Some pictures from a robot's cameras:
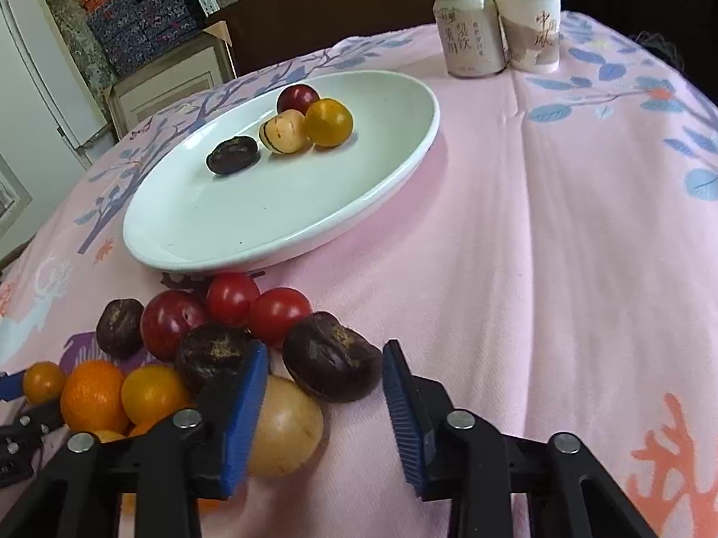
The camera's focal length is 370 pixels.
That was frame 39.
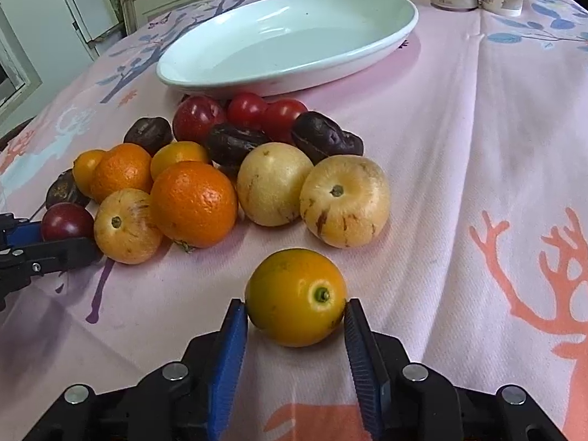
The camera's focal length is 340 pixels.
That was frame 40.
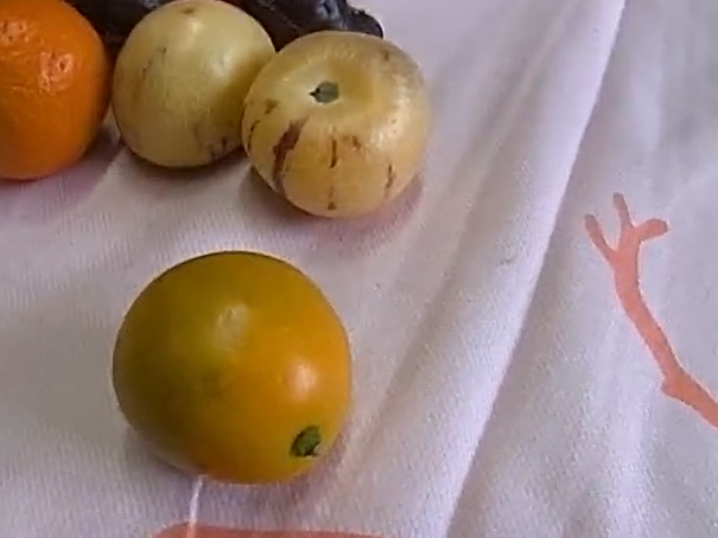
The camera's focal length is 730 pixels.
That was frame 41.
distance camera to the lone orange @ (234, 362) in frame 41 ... 10.3 cm.
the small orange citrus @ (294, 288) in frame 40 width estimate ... 3.4 cm.
